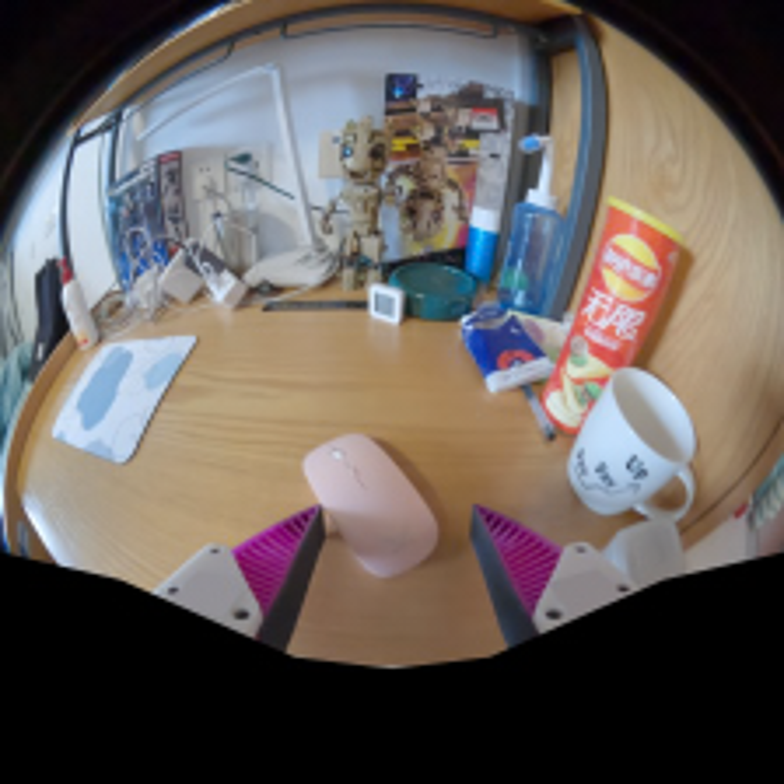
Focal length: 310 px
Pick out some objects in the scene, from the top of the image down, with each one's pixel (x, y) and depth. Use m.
robot figurine: [362, 148]; 0.284 m
blue pump bottle: [530, 278]; 0.358 m
green round bowl: [432, 292]; 0.388 m
red chip canister: [621, 302]; 0.166 m
small white digital clock: [386, 302]; 0.366 m
blue plastic packet: [498, 344]; 0.317 m
pen: [547, 428]; 0.259 m
white mug: [638, 435]; 0.145 m
pink computer mouse: [386, 523]; 0.187 m

